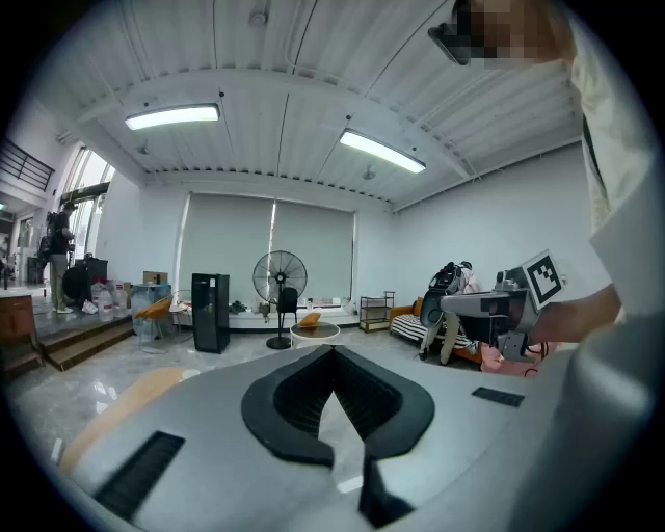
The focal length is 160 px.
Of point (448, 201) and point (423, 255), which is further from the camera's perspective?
point (423, 255)

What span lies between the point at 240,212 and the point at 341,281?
106.18 inches

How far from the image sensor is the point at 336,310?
3.361 metres

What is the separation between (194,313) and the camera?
1722mm

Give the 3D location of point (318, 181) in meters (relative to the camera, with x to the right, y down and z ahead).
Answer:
(-0.306, -1.747, 3.119)

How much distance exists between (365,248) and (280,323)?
8.030 ft

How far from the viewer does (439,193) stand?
280.1cm

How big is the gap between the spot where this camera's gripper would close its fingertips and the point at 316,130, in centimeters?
248.7

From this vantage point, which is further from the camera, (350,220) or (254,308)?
(350,220)

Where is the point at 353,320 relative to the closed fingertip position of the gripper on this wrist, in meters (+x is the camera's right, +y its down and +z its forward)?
(0.458, 1.226, 3.273)

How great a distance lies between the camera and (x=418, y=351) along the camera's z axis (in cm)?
216.5

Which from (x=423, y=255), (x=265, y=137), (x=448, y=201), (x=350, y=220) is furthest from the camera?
(x=350, y=220)

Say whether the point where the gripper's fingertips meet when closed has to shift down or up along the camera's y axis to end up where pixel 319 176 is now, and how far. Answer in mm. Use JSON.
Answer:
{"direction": "up", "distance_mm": 1801}

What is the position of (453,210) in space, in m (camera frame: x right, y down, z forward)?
(2.323, -1.023, 2.519)

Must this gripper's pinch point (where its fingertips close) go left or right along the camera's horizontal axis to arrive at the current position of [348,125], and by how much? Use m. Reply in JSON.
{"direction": "right", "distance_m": 0.194}

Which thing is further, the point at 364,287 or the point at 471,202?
the point at 364,287

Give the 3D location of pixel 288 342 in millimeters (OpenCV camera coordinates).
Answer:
(-739, 1315, 2406)

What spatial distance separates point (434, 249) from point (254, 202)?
394.2 centimetres

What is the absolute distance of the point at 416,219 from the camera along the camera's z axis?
11.184ft

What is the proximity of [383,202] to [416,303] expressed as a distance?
2.622 m

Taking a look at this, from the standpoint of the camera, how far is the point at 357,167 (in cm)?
258.5

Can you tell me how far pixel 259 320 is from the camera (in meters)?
2.751

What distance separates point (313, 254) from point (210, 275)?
2072 mm

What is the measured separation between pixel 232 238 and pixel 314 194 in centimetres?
196.8

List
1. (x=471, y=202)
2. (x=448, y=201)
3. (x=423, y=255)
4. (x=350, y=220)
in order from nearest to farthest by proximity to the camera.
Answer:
(x=471, y=202)
(x=448, y=201)
(x=423, y=255)
(x=350, y=220)

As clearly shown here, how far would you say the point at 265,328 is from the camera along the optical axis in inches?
109.58

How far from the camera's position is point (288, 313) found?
2.968 m
